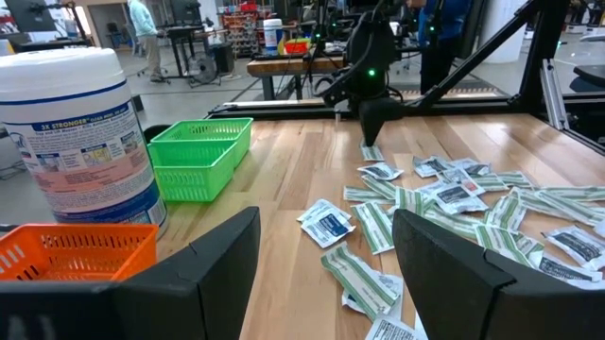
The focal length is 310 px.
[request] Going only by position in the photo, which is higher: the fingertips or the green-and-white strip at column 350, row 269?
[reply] the fingertips
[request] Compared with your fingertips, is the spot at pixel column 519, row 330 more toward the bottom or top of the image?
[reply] bottom
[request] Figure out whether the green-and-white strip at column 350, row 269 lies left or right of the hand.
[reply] right
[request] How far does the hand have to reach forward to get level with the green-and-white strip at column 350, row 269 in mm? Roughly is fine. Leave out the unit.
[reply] 157
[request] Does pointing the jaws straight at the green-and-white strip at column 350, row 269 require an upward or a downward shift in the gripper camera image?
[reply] down
